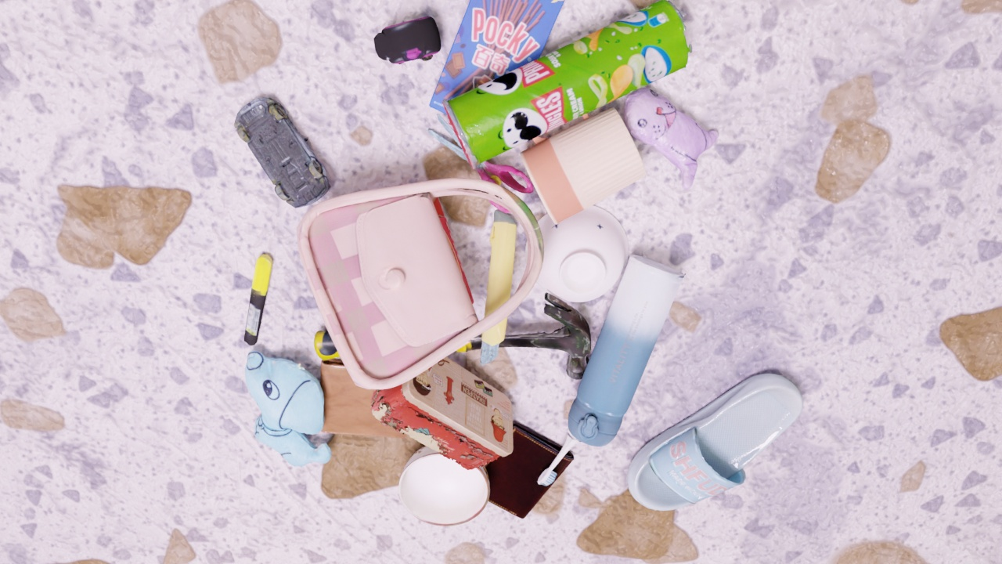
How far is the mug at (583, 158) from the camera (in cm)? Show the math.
Edge pixels: (534, 188), (632, 138)
Physical size parallel to the image plane ~ 11.4 cm
Size in the image = sqrt((632 - 534)**2 + (188 - 138)**2) = 110 px
Focal length ~ 720 px
Distance from the camera = focal length * physical size / size in the image = 720 * 11.4 / 110 = 74.6 cm
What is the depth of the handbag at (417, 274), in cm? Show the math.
Edge pixels: (300, 252), (543, 254)
Physical size parallel to the image plane ~ 24.5 cm
Size in the image = sqrt((543 - 300)**2 + (254 - 252)**2) = 243 px
Distance from the camera = focal length * physical size / size in the image = 720 * 24.5 / 243 = 72.6 cm
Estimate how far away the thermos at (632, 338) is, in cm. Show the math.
Edge pixels: (658, 262), (585, 442)
Physical size parallel to the image plane ~ 22.0 cm
Size in the image = sqrt((658 - 585)**2 + (442 - 262)**2) = 194 px
Distance from the camera = focal length * physical size / size in the image = 720 * 22.0 / 194 = 81.6 cm
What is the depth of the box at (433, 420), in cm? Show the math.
Edge pixels: (380, 390), (505, 456)
Physical size parallel to the image plane ~ 16.4 cm
Size in the image = sqrt((505 - 380)**2 + (456 - 390)**2) = 141 px
Distance from the camera = focal length * physical size / size in the image = 720 * 16.4 / 141 = 83.7 cm
